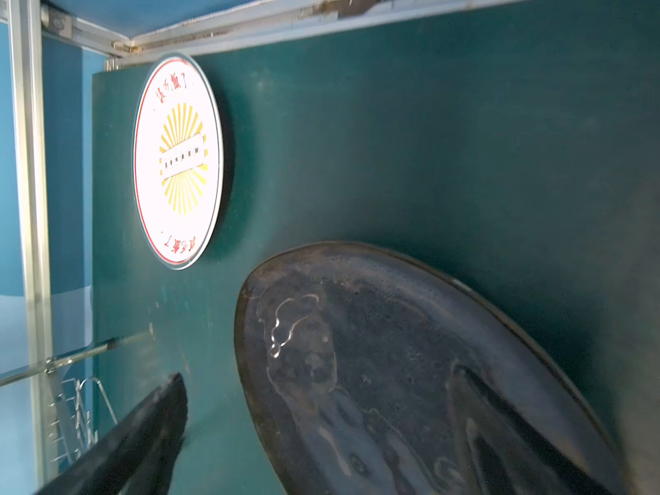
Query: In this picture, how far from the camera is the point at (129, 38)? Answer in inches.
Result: 14.4 inches
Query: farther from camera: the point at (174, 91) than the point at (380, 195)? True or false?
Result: true
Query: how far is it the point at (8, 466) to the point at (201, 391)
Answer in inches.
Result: 24.3 inches
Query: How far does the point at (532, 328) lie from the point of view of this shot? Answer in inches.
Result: 4.5 inches
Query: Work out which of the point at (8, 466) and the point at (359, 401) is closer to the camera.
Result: the point at (359, 401)
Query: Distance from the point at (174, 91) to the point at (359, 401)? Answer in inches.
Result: 10.7 inches
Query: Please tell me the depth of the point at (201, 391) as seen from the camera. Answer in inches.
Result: 11.0 inches
